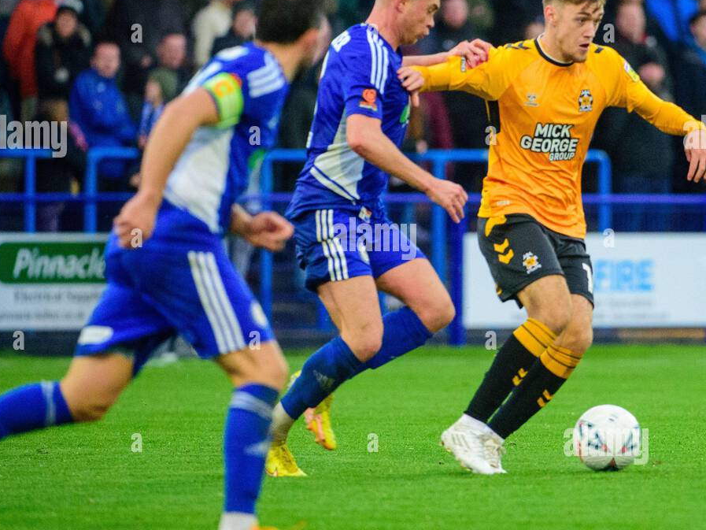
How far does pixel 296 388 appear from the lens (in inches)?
302

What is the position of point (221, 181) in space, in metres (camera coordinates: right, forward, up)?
(-0.46, 5.79, 0.29)

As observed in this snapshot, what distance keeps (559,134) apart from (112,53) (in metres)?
7.82

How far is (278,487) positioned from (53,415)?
5.31ft

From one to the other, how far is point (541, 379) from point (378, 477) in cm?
94

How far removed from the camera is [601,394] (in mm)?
12050

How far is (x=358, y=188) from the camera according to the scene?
25.7ft

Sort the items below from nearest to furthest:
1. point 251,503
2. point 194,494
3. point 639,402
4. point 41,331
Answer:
1. point 251,503
2. point 194,494
3. point 639,402
4. point 41,331

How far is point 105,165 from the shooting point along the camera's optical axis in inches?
616

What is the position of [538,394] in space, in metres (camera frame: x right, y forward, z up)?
(0.90, 7.94, -0.62)

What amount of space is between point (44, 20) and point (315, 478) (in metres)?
8.96

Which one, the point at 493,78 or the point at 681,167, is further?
the point at 681,167

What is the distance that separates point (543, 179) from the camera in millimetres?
8265

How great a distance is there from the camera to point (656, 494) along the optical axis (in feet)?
23.0

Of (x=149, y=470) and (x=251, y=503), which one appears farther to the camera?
(x=149, y=470)

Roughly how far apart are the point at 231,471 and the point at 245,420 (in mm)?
183

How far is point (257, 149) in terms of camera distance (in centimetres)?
596

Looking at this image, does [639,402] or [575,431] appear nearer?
[575,431]

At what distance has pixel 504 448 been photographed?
8.88 m

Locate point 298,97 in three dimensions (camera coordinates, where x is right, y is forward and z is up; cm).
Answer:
(-52, 1579, 160)

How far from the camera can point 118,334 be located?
589 centimetres

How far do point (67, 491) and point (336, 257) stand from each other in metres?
1.61

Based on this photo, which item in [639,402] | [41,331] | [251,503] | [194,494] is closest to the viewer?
[251,503]
